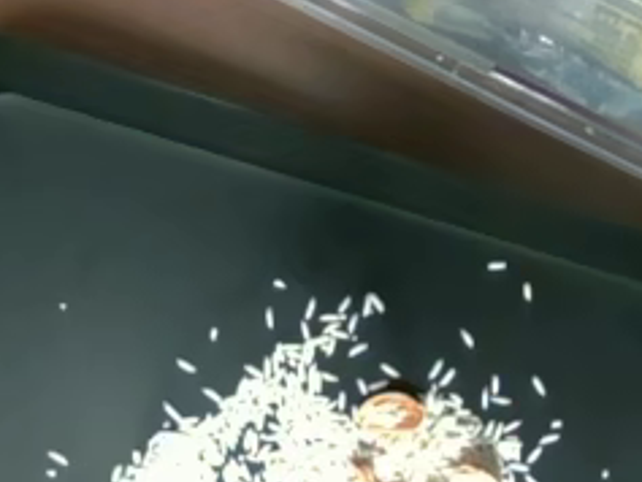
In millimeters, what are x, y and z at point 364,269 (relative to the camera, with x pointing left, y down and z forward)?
(-14, 9, 284)

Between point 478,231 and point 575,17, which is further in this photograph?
point 478,231

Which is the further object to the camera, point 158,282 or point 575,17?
point 158,282

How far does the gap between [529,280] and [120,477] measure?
0.144 metres

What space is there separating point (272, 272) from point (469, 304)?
6.5 cm

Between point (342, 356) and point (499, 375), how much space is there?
0.051 m

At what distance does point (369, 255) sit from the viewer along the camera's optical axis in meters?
0.284

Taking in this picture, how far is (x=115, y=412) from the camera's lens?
27.5cm

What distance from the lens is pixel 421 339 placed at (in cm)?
28.3

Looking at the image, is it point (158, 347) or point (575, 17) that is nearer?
point (575, 17)

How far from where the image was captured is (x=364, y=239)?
284mm

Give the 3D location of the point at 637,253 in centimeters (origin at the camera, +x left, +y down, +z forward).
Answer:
(-9.9, 0.4, 27.6)

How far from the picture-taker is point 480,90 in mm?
290

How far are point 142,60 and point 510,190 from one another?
0.409 ft

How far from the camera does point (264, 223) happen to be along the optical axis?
0.282 metres

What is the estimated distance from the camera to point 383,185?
0.279m

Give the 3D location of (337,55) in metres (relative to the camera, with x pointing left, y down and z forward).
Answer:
(-0.005, -0.061, 0.290)

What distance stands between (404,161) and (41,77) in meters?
0.113

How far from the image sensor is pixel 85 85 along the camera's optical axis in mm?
268

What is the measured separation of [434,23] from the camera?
10.97 inches
